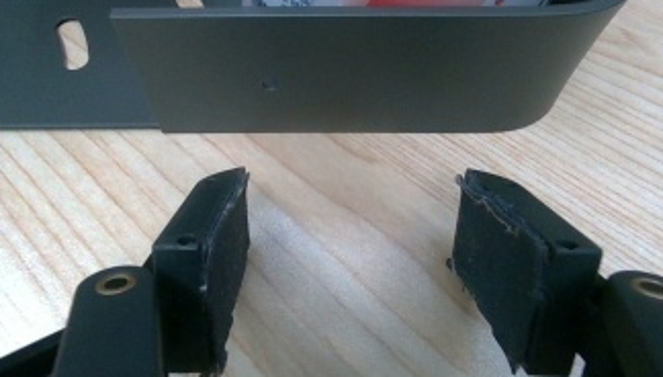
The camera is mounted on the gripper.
[request] Which is more close to camera, pixel [606, 162] or pixel [152, 60]? Reply in plain English.
[reply] Pixel [152, 60] is in front.
[request] Which is more close to camera, pixel [490, 345] or pixel [11, 72]? Reply in plain English.
[reply] Pixel [490, 345] is in front.
[request] Give me the depth of pixel [391, 298]. Reply in plain English.
[reply] About 10.5 cm from the camera.
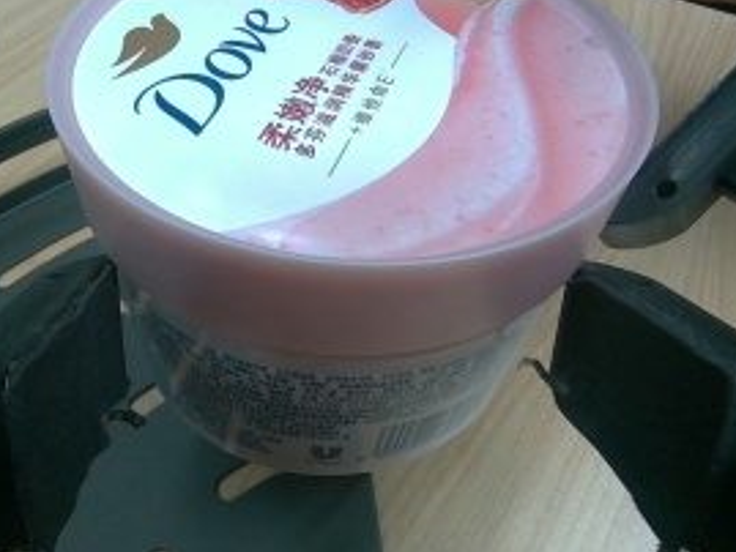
[request] Give me the depth of pixel [233, 373]. Reply in plain English.
[reply] About 8.4 cm from the camera.
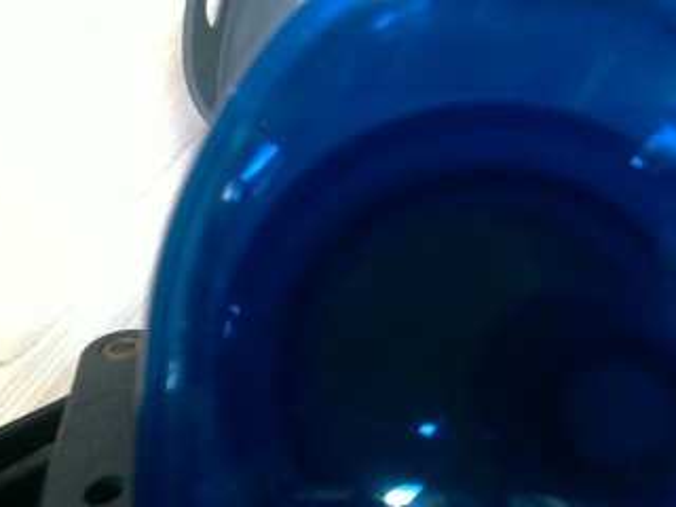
[request] Give me the depth of pixel [9, 129]. Reply in plain English.
[reply] About 18.8 cm from the camera.
